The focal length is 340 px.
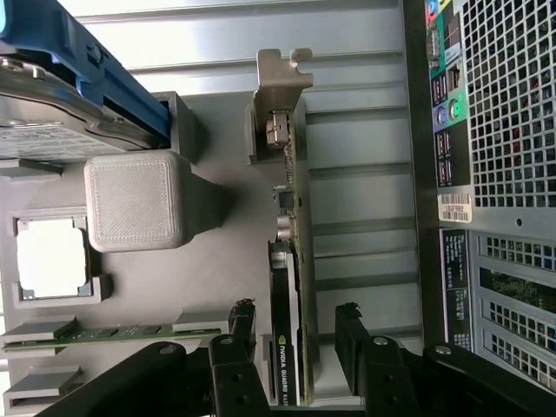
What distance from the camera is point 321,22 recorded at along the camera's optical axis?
9.40 inches

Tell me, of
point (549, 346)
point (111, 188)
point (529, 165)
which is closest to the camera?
point (111, 188)

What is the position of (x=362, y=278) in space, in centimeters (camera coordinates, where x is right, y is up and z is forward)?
(6.1, -4.7, 24.3)

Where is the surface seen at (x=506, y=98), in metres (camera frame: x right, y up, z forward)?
(0.109, 0.054, 0.161)

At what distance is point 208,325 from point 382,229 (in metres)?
0.13

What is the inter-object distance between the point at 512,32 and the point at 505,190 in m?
0.07

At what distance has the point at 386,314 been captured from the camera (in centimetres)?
24.4

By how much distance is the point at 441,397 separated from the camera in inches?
3.70

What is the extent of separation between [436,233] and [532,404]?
0.16 m

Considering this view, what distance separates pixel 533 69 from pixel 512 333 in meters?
0.14

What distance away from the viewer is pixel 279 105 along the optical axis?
145 mm

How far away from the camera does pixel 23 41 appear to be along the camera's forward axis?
0.08 m

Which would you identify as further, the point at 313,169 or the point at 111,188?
the point at 313,169

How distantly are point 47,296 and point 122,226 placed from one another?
0.17 metres

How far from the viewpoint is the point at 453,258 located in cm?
22.8

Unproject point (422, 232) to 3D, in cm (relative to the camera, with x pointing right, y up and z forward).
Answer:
(9.7, -1.3, 22.8)

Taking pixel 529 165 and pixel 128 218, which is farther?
pixel 529 165

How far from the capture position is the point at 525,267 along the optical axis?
6.97 inches

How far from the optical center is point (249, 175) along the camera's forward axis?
237mm

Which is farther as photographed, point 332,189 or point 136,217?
point 332,189

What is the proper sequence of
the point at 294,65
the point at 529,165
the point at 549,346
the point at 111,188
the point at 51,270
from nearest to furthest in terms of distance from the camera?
the point at 111,188
the point at 294,65
the point at 529,165
the point at 549,346
the point at 51,270

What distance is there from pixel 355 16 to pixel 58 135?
205 mm

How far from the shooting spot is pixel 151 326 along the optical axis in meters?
0.23
